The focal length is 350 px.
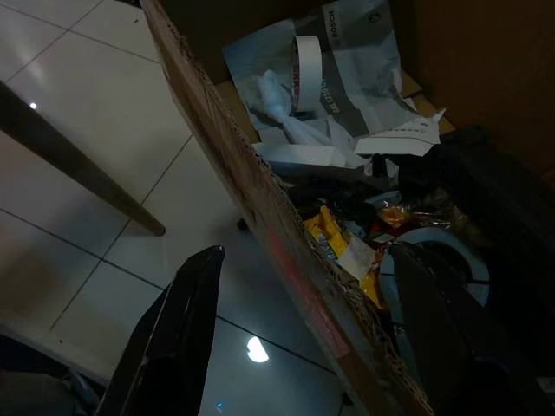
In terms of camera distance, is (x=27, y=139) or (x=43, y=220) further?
(x=43, y=220)

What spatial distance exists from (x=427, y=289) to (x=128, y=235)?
2.823 feet

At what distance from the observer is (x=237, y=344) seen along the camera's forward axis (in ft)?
2.450

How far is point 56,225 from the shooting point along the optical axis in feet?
2.786

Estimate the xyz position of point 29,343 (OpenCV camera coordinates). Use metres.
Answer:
(-0.521, 0.293, 0.737)

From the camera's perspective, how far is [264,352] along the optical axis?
0.744 meters

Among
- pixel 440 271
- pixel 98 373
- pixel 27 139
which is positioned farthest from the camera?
pixel 98 373

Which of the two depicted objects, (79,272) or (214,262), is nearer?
(214,262)

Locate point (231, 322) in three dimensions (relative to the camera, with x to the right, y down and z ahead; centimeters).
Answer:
(-10.0, 25.9, 76.7)

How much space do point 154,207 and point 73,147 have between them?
0.329 m

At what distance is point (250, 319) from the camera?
0.771m

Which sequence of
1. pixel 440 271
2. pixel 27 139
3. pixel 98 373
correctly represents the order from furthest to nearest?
pixel 98 373 > pixel 27 139 > pixel 440 271

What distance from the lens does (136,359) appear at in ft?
0.221

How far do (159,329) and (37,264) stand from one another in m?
0.924

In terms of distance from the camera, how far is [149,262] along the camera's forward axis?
82.3 cm

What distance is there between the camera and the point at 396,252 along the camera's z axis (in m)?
0.106

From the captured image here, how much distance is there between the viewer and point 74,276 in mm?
806

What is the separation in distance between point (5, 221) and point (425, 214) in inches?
38.10

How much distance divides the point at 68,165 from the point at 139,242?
0.314 m

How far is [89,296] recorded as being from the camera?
78.7cm

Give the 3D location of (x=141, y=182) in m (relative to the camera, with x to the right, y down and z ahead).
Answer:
(-0.351, -0.056, 0.904)

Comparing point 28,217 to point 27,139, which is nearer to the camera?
point 27,139
